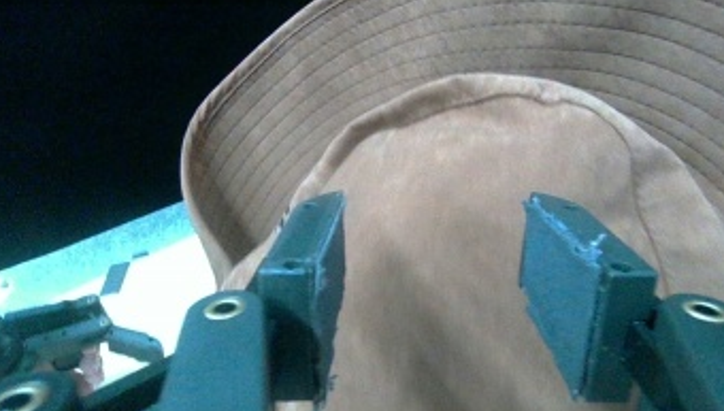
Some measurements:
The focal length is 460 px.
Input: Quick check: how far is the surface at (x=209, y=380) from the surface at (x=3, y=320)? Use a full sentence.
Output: In the real scene, the surface at (x=209, y=380) and the surface at (x=3, y=320) are separated by 33.4cm, point to point.
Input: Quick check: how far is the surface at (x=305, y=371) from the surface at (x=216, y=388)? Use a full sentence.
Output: In the real scene, the surface at (x=305, y=371) and the surface at (x=216, y=388) are separated by 2.7cm, point to point.
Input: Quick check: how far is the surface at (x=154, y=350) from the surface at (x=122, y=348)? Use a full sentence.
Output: In the real scene, the surface at (x=154, y=350) and the surface at (x=122, y=348) are separated by 2.1cm, point to point.
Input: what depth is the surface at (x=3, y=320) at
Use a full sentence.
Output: The z-distance from the camera to the surface at (x=3, y=320) is 31.1cm.
